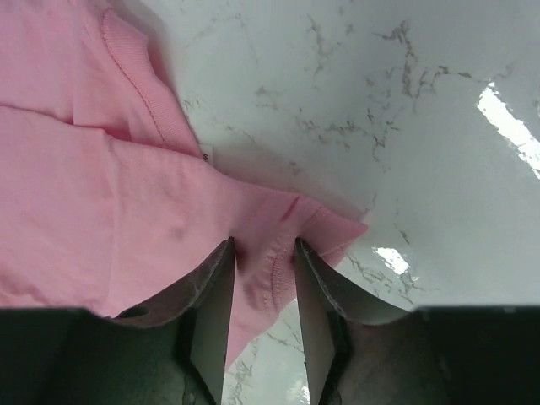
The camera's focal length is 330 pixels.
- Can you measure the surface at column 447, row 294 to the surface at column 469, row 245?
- Approximately 2.6 centimetres.
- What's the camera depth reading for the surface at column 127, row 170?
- Approximately 17.2 centimetres.
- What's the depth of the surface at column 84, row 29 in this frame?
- Approximately 14.7 centimetres.
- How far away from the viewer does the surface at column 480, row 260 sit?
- Approximately 12.7 centimetres.
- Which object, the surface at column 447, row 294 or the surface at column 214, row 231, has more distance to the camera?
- The surface at column 214, row 231.
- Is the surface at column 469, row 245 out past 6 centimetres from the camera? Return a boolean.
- True
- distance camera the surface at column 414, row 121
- Approximately 11.7 centimetres.
